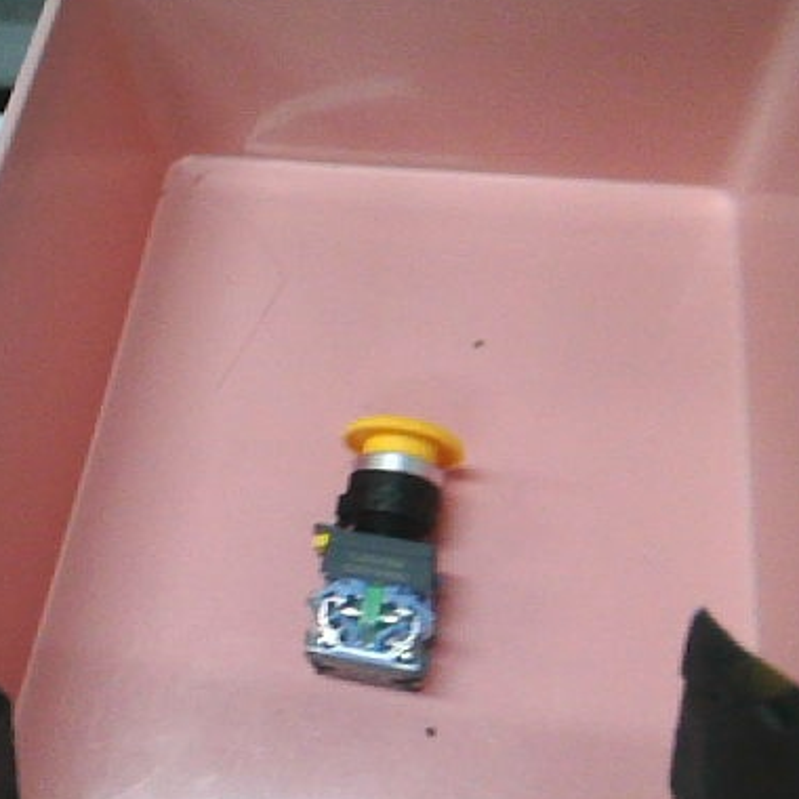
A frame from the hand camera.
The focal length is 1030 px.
The lateral correction needed for the pink bin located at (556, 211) is to the right.
The fingertips would come level with the pink bin after a forward move of 29.5 centimeters.
To bring the jaws onto the pink bin vertically in the wrist view, the gripper should travel 1.8 centimeters up.
